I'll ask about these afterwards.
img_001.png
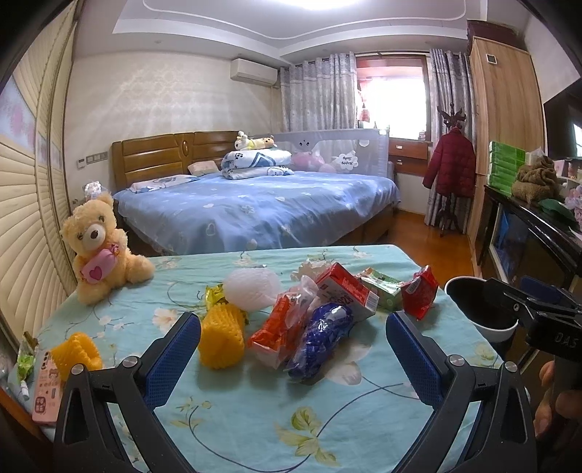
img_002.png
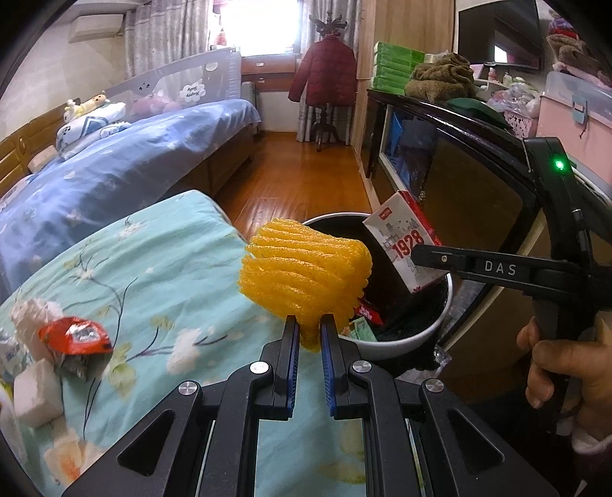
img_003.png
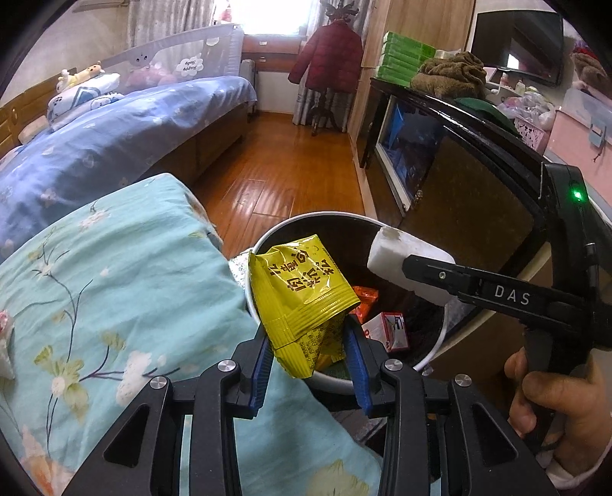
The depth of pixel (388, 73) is 38.1 inches.
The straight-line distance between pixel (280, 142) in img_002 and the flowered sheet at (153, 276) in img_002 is 88.0 inches.
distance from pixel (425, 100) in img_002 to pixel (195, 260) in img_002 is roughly 39.0 inches
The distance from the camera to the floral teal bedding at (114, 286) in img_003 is 5.8 inches.
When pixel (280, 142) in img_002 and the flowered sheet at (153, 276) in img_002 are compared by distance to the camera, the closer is the flowered sheet at (153, 276) in img_002.
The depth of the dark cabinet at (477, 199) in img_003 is 12.3 inches.
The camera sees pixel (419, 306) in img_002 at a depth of 11.4 inches.
